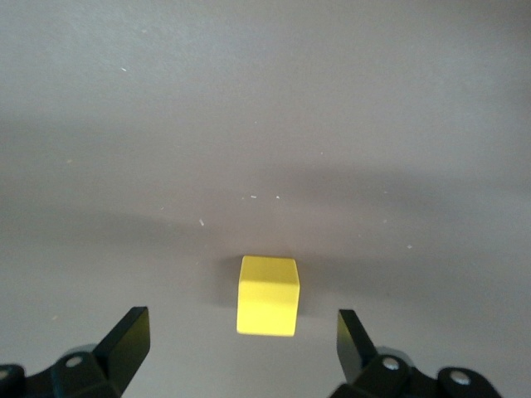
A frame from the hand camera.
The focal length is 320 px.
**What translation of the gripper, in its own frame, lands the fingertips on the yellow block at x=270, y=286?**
1.4 cm right, 2.0 cm down, 9.2 cm forward

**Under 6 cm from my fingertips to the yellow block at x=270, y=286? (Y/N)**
N

